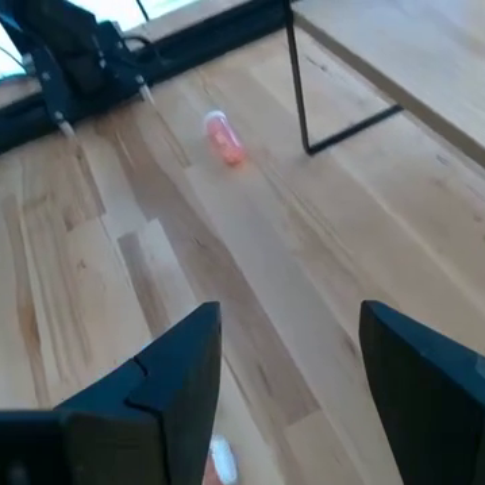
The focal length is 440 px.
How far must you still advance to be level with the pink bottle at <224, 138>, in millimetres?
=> 366 millimetres.
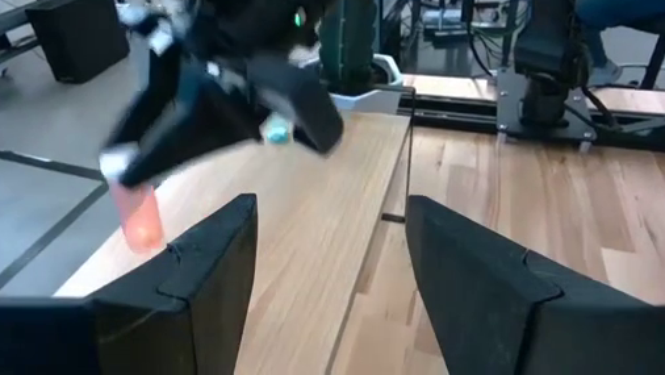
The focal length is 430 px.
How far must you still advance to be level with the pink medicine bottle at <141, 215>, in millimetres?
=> 130 millimetres.
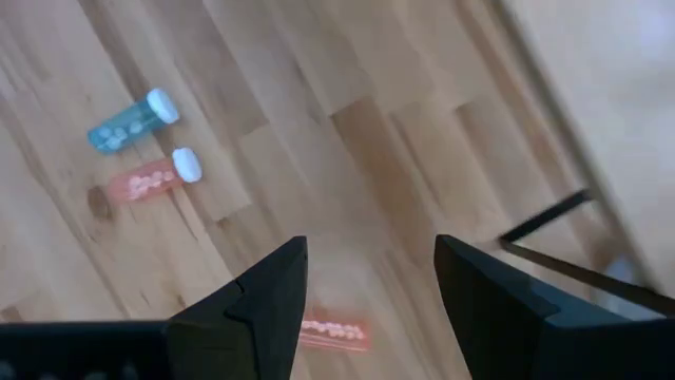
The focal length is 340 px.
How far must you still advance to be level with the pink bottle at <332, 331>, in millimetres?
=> 129 millimetres.
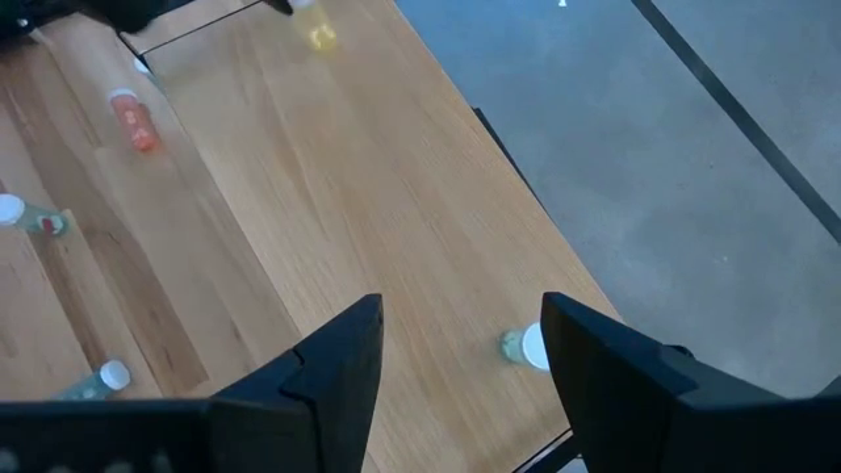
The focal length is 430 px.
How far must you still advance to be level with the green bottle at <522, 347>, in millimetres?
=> 104 millimetres.
